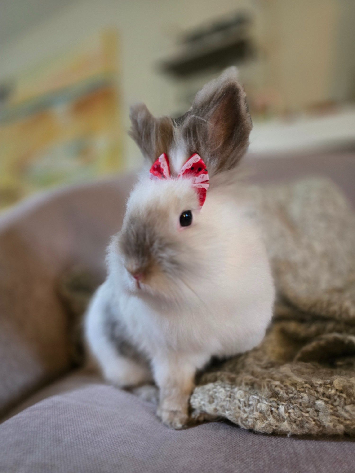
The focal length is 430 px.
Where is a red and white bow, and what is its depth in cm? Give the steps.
Pixel: (185, 171)
Edges: (154, 162), (208, 182)
Size in pixels = √((208 − 154)² + (182 − 162)²) = 58 px
Actual size ≈ 4.0 cm
Distance from the camera = focal length × actual size ÷ size in pixels = 430 × 4.0 ÷ 58 = 29.7 cm
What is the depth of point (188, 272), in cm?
27.9
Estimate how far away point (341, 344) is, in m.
0.389
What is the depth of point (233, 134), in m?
0.310
